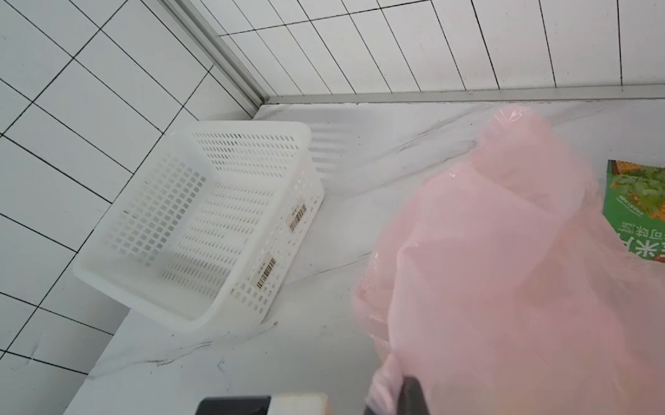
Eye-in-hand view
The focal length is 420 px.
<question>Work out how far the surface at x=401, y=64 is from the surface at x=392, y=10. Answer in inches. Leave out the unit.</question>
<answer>3.5</answer>
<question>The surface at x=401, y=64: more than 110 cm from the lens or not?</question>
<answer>No</answer>
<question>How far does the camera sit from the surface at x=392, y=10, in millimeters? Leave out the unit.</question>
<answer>538</answer>
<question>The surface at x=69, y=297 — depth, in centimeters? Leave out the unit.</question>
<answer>72.1</answer>
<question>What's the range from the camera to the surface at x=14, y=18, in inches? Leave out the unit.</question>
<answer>24.5</answer>
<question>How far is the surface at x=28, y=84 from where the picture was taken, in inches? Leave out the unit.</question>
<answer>25.3</answer>
